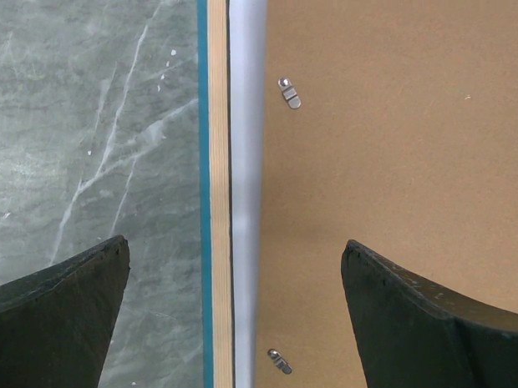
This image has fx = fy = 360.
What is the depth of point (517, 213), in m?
0.24
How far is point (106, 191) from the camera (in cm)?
24.6
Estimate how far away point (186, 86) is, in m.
0.27
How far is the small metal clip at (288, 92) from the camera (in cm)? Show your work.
Actual size ~ 2.3 cm
Endpoints: (281, 77), (296, 108)
Size in pixels = sqrt((296 - 281)**2 + (108 - 77)**2) = 34 px
Depth = focal length * actual size / size in pixels = 360 * 2.3 / 34 = 24.4 cm
